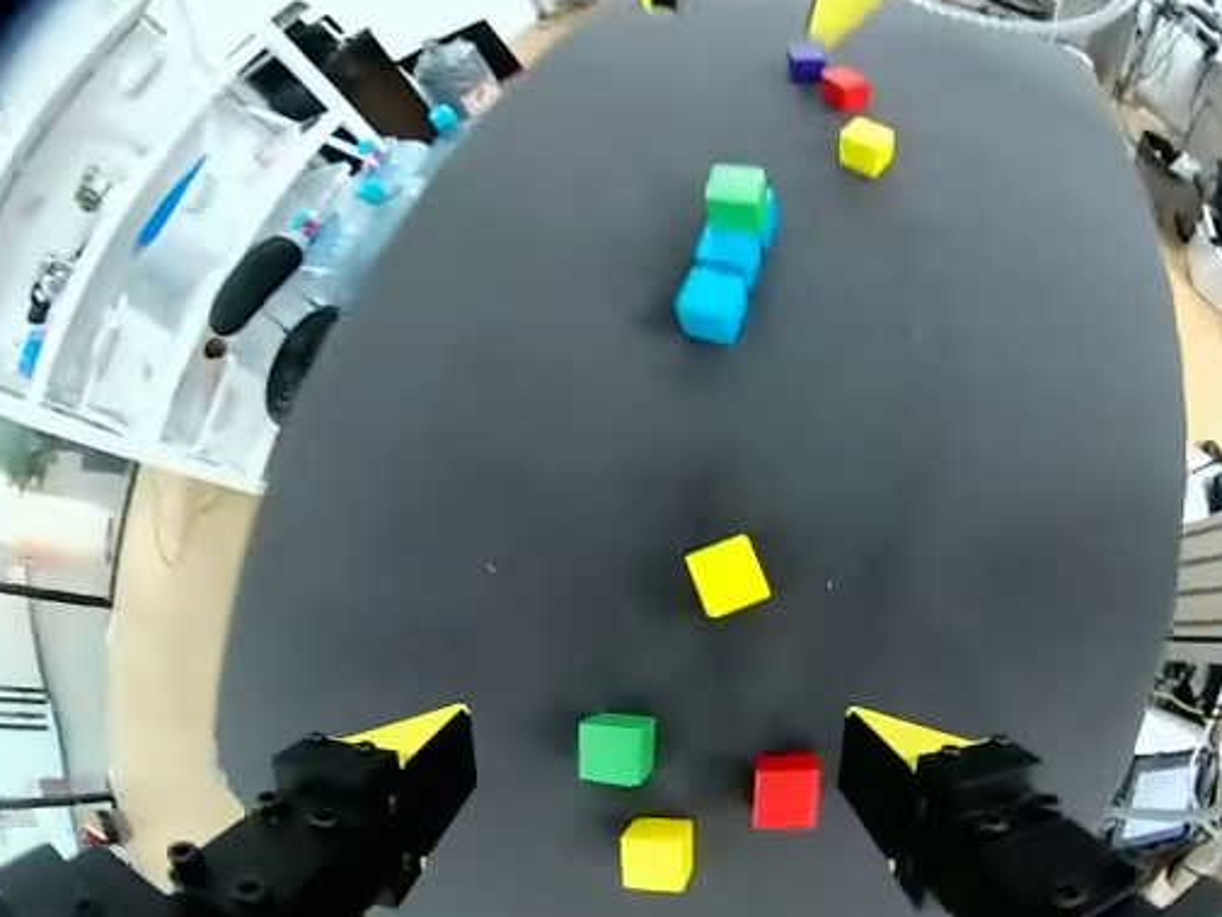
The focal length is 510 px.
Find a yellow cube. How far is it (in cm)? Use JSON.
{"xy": [724, 567], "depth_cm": 22.9}
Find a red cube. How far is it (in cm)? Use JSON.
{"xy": [785, 773], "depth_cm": 20.5}
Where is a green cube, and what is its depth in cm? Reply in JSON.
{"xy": [613, 736], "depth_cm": 22.5}
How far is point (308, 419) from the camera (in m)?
0.351
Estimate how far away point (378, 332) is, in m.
0.349
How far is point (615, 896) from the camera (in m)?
0.237
